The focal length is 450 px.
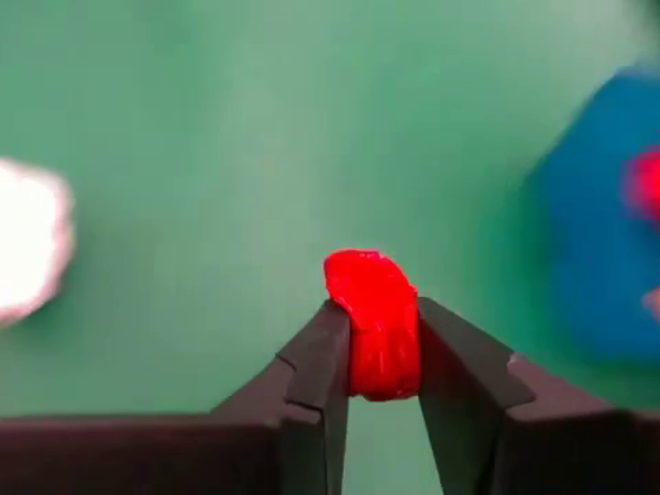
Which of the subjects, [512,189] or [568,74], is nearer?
[512,189]

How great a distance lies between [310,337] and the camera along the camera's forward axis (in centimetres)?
8.3

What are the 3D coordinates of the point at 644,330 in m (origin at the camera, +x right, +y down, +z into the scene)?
(0.128, 0.034, 0.181)

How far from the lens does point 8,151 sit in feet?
0.67

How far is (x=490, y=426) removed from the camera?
0.205 ft

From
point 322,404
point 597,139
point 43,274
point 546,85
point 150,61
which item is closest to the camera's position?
point 322,404

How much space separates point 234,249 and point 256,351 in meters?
0.05

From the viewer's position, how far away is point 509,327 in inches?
8.60

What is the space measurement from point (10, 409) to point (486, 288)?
0.21 metres

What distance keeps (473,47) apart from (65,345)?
278 mm

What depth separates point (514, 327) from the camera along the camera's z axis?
0.718 feet

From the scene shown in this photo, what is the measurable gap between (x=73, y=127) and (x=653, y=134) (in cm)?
28.8

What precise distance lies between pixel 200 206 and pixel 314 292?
6.8cm

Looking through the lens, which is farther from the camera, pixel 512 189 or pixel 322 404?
pixel 512 189

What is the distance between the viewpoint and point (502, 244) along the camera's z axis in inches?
9.23

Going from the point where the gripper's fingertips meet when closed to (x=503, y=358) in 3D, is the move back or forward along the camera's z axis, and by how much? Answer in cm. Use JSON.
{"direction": "back", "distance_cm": 3.5}

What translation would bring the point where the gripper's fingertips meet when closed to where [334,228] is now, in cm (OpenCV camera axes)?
(-0.8, -2.8, 11.1)

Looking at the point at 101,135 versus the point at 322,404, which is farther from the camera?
the point at 101,135

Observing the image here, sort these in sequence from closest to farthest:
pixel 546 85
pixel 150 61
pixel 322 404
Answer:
pixel 322 404
pixel 150 61
pixel 546 85

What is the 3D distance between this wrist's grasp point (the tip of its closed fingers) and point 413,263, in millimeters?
117

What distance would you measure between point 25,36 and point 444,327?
261 mm

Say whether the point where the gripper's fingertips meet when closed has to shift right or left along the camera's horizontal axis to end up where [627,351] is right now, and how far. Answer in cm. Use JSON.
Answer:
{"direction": "right", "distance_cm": 12.0}

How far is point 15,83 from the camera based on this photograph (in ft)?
0.72

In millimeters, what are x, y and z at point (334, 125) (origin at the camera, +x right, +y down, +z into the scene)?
(3, -66, 242)

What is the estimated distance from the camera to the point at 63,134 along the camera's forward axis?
0.21 meters

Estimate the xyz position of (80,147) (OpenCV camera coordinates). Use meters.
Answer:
(-0.120, -0.048, 0.212)

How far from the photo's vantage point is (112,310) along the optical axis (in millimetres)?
189
